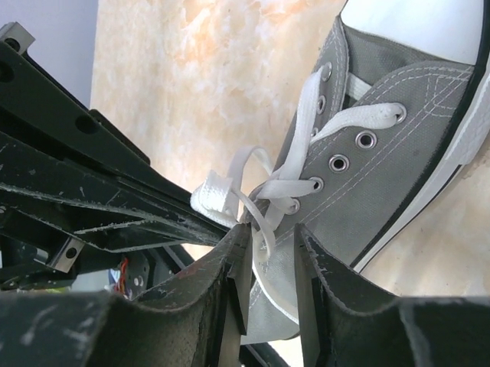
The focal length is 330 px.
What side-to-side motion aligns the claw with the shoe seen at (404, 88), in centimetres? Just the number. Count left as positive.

-5.5

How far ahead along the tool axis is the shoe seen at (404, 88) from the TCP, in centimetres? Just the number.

3.7

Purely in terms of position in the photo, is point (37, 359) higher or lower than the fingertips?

lower

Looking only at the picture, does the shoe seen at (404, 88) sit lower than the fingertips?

no

